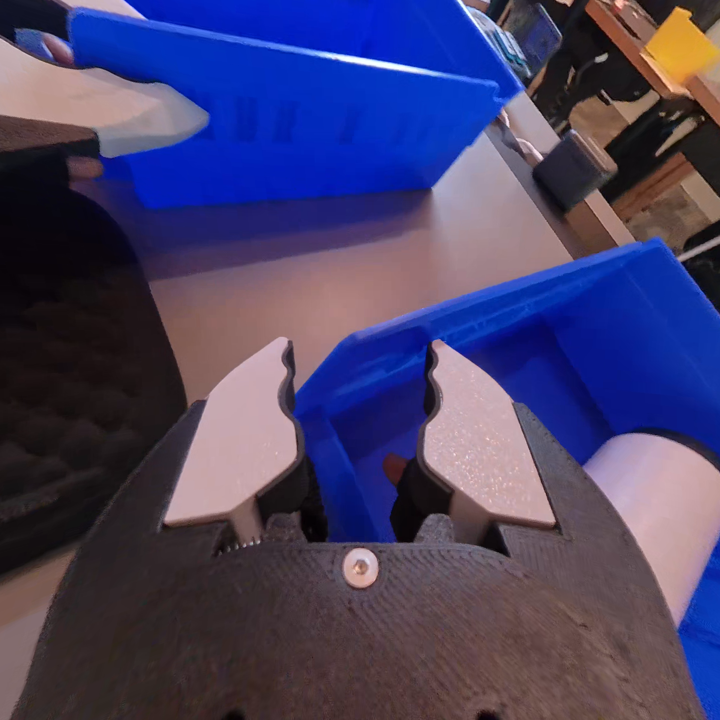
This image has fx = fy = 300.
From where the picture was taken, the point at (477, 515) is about 0.063 metres away.
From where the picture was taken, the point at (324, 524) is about 0.161 metres away.
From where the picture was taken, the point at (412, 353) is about 0.151 metres away.
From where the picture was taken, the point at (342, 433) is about 0.188 metres away.
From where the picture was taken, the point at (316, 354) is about 0.204 metres away.
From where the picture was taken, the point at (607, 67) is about 1.202 metres away.
